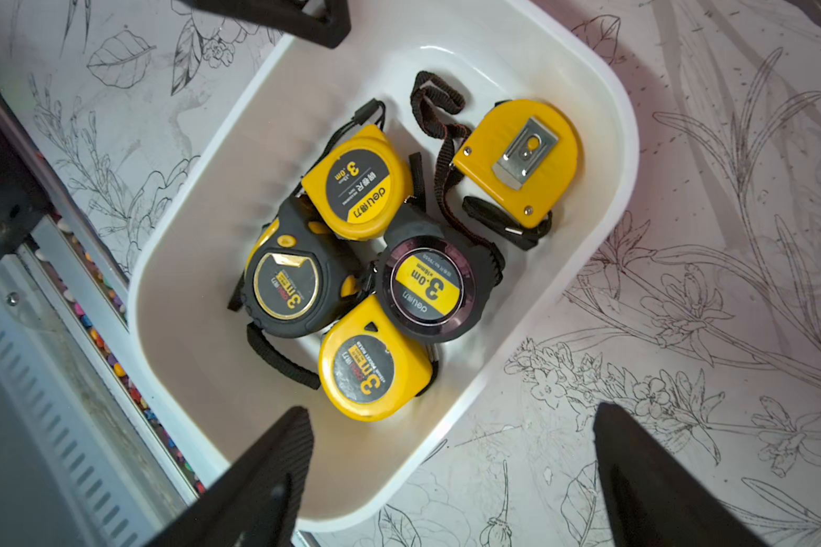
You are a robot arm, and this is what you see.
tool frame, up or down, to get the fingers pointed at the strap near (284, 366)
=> Down.
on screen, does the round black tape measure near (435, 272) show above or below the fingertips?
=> Above.
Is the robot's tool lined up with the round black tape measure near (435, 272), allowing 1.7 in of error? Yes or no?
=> Yes.
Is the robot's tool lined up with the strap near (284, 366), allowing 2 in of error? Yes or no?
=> No.
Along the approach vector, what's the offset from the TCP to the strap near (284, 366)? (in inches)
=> 4.0 in.
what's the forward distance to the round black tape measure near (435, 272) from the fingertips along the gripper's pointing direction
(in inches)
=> 3.7 in.
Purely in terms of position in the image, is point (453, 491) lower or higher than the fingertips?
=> Lower.
